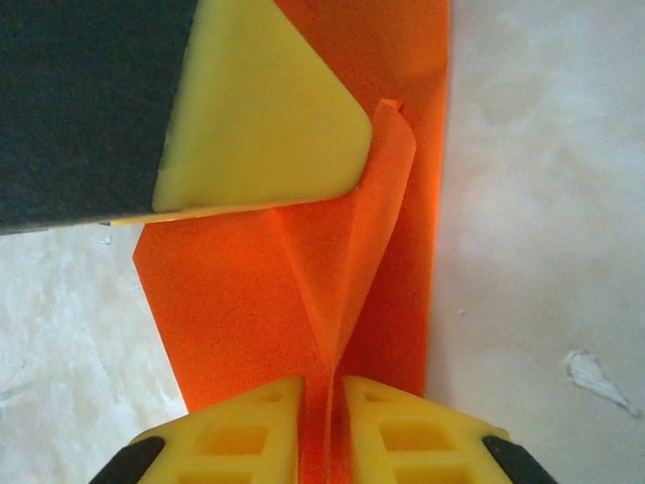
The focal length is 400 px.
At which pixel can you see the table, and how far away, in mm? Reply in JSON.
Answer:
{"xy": [534, 202], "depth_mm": 78}

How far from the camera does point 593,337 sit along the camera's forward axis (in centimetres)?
7.0

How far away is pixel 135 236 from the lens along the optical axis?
0.533ft

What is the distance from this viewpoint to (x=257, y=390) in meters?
0.082

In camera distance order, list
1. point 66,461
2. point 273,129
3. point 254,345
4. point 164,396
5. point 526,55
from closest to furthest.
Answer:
point 273,129, point 526,55, point 254,345, point 164,396, point 66,461

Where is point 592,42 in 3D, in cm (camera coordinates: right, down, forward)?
(5.1, -3.9, 7.4)

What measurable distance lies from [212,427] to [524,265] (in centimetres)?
6.6

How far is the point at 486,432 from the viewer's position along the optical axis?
0.214ft

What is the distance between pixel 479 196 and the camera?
0.084 metres

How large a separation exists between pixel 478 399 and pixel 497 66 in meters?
0.070

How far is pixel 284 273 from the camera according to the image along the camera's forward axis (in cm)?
11.2

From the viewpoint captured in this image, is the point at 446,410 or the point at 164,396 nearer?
the point at 446,410

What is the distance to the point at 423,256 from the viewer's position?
8.8cm

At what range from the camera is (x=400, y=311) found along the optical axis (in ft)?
0.294

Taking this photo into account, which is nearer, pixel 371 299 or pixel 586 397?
pixel 586 397

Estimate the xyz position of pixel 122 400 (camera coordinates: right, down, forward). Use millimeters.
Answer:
(-80, 62, 157)

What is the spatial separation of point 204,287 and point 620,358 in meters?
0.110

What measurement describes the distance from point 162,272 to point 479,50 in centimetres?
12.0
